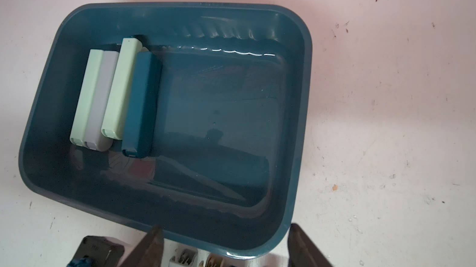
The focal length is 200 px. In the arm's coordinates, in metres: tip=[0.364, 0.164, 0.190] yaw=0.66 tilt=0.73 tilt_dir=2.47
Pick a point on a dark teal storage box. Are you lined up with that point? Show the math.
Dark teal storage box: pixel (213, 186)
Going straight down, the gripper lands at: (257, 197)
Error right in the image ≈ -0.058 m
Error up in the image ≈ 0.012 m
Image right, in the arm's axes = (cos(yaw), sin(yaw)) = (cos(0.66), sin(0.66)) = (0.790, 0.613)
Image up, in the arm's axes = (-sin(yaw), cos(yaw)) = (-0.613, 0.790)
Move = error right × image right + error up × image up = -0.058 × (0.790, 0.613) + 0.012 × (-0.613, 0.790) = (-0.053, -0.026) m
New position = tip + move = (0.364, 0.164) + (-0.053, -0.026) = (0.311, 0.138) m
Length of the move = √((-0.053)² + (-0.026)²) = 0.059 m
Lined up (within 0.02 m)? 0.059 ≥ 0.02, so no
